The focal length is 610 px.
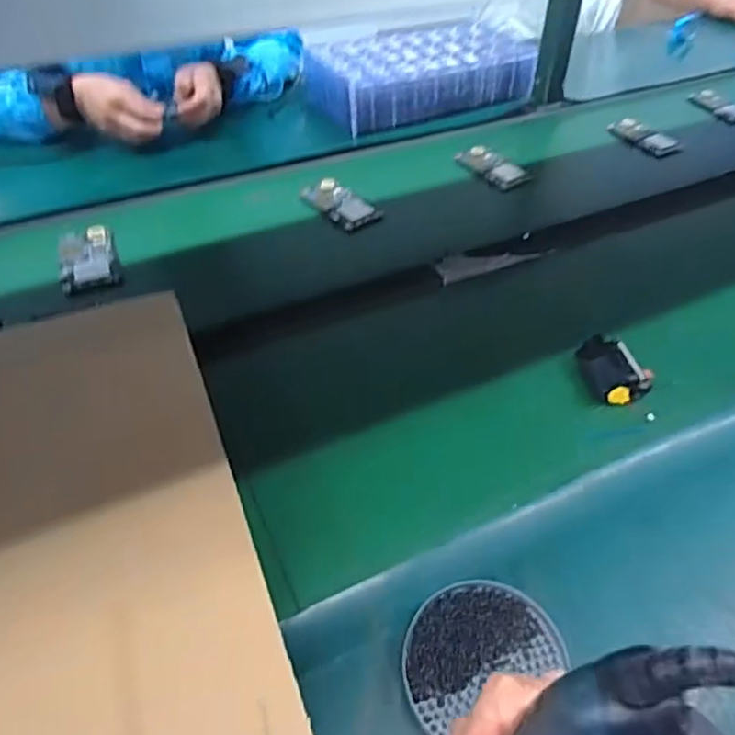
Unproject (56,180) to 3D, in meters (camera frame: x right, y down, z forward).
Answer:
(-0.548, -0.331, 1.088)

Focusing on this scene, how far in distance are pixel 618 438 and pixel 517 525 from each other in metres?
0.154

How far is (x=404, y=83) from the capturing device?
0.986 metres

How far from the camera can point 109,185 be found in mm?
1082

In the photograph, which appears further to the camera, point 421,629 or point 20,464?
point 20,464

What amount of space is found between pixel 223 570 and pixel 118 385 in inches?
8.88

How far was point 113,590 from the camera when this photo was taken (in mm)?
594

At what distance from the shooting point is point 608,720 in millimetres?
204

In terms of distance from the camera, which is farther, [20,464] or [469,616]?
[20,464]

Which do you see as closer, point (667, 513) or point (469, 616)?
point (469, 616)

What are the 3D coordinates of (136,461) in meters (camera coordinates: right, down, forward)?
(-0.226, 0.091, 0.613)

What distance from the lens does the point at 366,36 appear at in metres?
1.114

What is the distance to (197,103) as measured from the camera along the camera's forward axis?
0.953 meters

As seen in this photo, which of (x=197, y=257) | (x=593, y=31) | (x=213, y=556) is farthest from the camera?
(x=593, y=31)

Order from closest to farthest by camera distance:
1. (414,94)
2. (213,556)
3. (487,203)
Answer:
(213,556), (487,203), (414,94)

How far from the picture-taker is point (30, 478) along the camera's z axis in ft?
1.752

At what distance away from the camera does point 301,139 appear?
1.159m

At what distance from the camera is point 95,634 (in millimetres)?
576

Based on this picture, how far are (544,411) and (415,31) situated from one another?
90.4 cm

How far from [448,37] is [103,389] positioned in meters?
0.947

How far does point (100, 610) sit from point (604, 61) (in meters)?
1.744

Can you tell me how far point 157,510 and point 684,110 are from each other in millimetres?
1121

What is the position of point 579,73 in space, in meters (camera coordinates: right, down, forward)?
(0.593, -0.826, 1.646)
